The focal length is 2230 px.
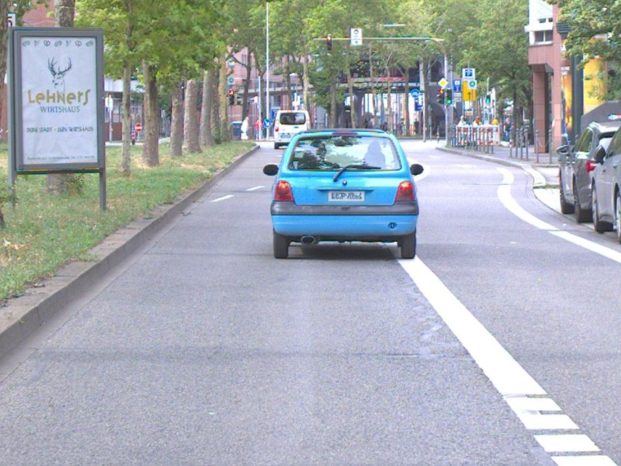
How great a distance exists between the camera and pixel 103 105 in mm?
30460

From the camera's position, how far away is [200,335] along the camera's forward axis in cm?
1547

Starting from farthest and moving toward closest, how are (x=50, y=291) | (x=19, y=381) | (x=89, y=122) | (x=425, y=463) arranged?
(x=89, y=122) > (x=50, y=291) > (x=19, y=381) > (x=425, y=463)

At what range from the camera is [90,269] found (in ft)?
64.6

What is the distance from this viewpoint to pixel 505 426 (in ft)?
36.1

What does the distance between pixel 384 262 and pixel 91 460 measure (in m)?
13.7

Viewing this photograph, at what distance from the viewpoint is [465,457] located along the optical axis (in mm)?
10010

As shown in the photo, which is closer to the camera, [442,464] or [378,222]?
[442,464]

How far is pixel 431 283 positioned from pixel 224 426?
31.9ft

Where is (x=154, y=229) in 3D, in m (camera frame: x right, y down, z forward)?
(-1.86, -0.05, 26.60)

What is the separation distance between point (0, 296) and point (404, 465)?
6.49m

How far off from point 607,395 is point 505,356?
6.67 feet

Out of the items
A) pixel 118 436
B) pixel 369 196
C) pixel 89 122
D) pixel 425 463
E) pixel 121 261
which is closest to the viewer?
pixel 425 463

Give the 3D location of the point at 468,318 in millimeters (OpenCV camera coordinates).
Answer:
(1205, 647, 17079)

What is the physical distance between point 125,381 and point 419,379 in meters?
1.73

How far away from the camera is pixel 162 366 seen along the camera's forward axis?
13.5m

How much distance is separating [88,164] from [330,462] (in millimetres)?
20864

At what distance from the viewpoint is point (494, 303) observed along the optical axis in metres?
18.2

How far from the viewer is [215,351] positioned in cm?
1438

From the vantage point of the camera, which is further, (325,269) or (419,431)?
(325,269)

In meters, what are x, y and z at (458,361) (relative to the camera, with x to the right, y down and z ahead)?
(0.93, 0.81, 14.06)

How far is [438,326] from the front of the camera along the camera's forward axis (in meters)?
16.3
